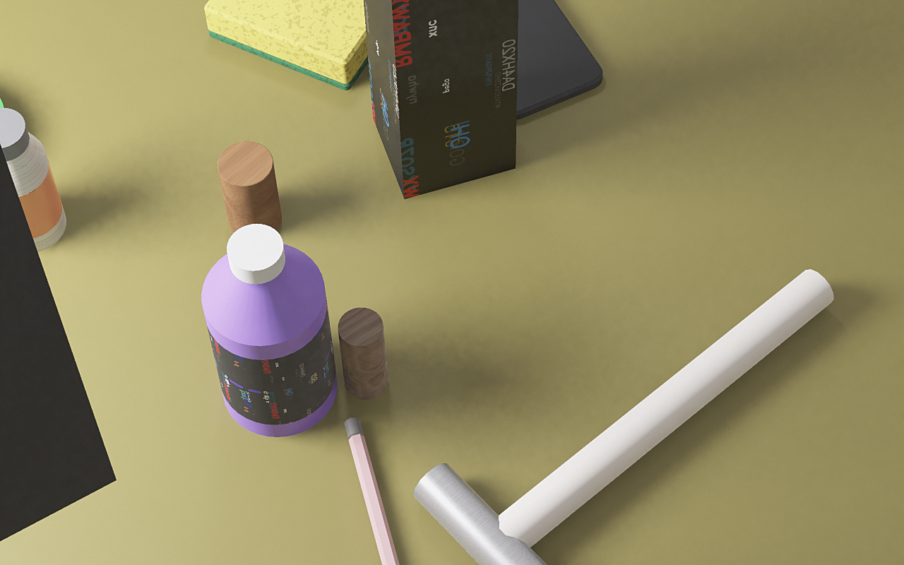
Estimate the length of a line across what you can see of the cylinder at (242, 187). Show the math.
True span ~ 3.3 cm
Endpoints: (222, 191), (276, 183)
Span in pixels = sqrt((276 - 222)**2 + (191 - 183)**2) = 55 px
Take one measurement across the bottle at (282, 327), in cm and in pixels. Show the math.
True span ~ 6.6 cm
Endpoints: (211, 342), (328, 318)
Span in pixels = sqrt((328 - 211)**2 + (342 - 318)**2) = 119 px
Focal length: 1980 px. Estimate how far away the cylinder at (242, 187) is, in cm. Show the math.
Distance = focal length * true span / span in pixels = 1980 * 3.3 / 55 = 118.8 cm
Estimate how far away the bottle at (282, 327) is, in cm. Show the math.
Distance = focal length * true span / span in pixels = 1980 * 6.6 / 119 = 109.8 cm
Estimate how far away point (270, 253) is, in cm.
104.9
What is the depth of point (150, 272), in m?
1.22
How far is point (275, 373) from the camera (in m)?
1.10
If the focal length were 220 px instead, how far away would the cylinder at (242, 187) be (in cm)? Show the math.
Distance = focal length * true span / span in pixels = 220 * 3.3 / 55 = 13.2 cm
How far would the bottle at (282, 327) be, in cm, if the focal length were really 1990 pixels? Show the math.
Distance = focal length * true span / span in pixels = 1990 * 6.6 / 119 = 110.4 cm
